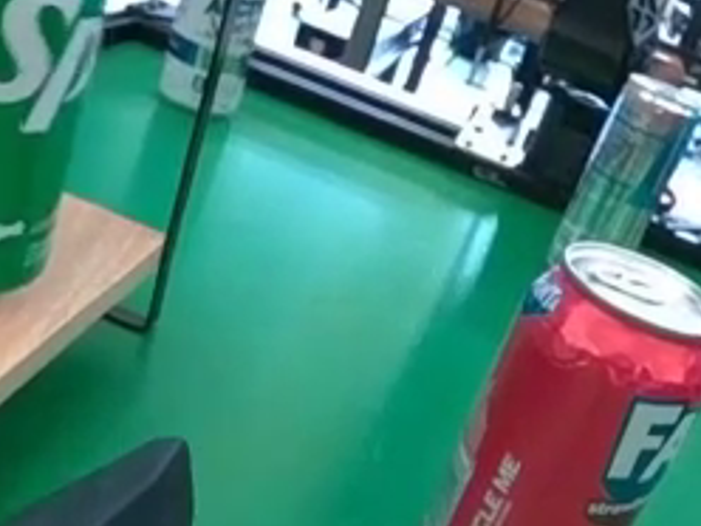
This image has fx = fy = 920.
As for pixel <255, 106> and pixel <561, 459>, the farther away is pixel <255, 106>.
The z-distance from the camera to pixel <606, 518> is 29.7 cm.
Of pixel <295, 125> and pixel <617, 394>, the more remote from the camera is pixel <295, 125>.
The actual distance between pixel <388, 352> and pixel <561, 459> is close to 18.3 cm.
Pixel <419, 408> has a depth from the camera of 42.9 cm.
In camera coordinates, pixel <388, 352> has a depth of 46.5 cm.
